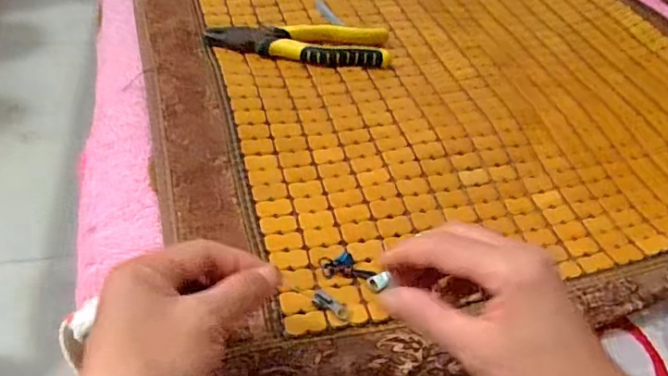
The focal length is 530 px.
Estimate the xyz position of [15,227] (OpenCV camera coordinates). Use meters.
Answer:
(-0.521, 0.064, 0.866)

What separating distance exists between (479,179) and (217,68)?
26.8 cm

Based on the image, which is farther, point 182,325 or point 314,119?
point 314,119

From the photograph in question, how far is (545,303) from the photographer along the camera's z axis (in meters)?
0.236

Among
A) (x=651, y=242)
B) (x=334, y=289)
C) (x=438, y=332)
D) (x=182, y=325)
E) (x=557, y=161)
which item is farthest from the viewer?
(x=557, y=161)

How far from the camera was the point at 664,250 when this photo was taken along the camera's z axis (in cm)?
42.7

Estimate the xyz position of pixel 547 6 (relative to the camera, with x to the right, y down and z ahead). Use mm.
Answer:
(275, -233, 684)

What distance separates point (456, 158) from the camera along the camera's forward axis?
0.468 meters

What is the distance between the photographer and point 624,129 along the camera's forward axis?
530 mm

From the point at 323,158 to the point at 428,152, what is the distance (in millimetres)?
94

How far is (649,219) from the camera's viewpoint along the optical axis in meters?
0.453

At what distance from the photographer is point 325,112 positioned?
1.632 ft

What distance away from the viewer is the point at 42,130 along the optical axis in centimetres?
95.4

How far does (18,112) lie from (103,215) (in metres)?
0.729

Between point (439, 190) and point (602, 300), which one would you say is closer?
point (602, 300)

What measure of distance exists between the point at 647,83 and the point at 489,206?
288 mm

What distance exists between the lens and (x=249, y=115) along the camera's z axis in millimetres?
476

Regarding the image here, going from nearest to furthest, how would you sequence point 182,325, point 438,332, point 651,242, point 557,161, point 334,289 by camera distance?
1. point 182,325
2. point 438,332
3. point 334,289
4. point 651,242
5. point 557,161

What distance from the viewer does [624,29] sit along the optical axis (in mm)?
657

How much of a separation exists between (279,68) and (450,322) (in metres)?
0.353

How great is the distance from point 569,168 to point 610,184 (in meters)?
0.038

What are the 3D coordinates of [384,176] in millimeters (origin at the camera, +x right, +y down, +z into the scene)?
(42, -10, 445)

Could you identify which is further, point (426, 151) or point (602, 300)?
point (426, 151)
